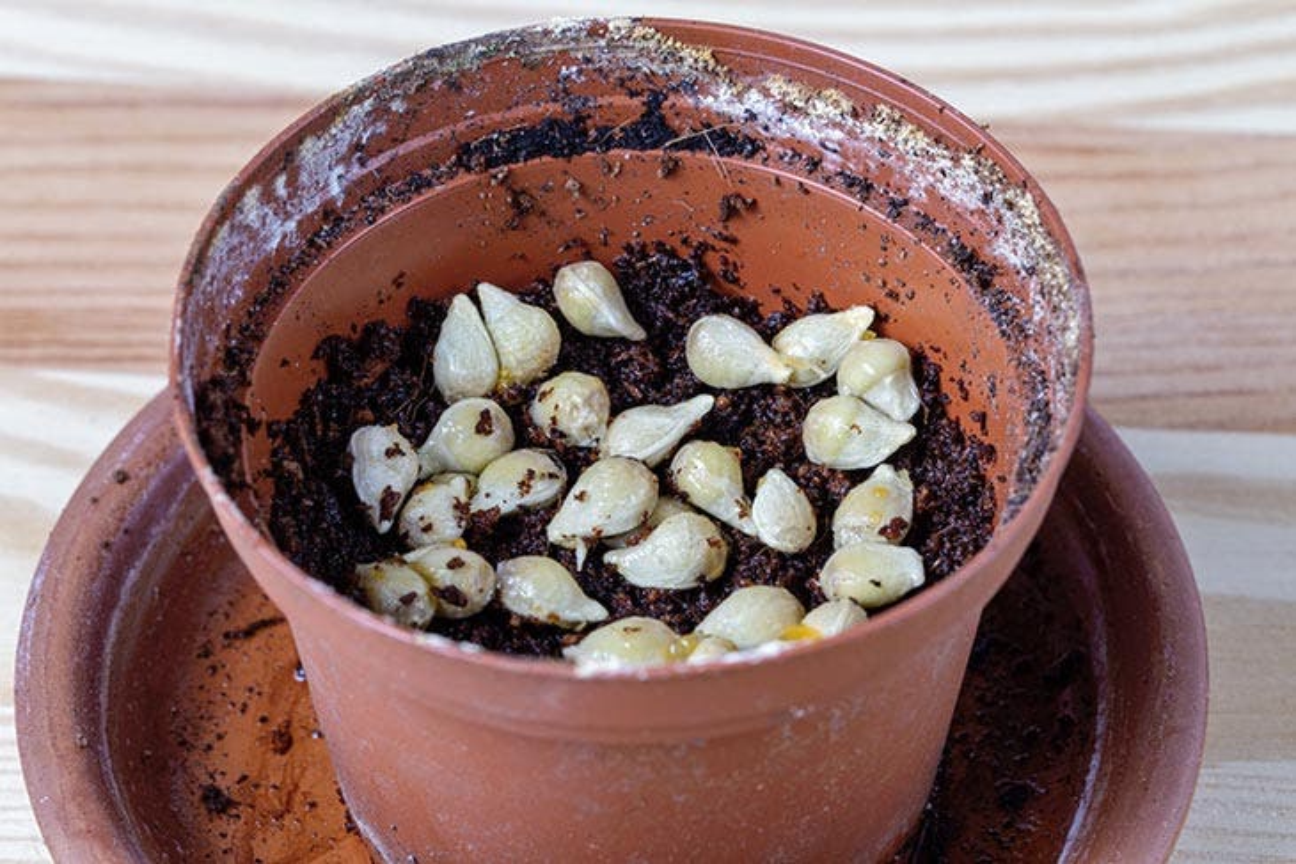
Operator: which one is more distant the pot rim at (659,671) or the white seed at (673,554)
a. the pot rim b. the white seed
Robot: b.
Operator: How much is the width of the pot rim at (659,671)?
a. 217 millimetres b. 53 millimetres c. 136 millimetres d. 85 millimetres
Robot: d.
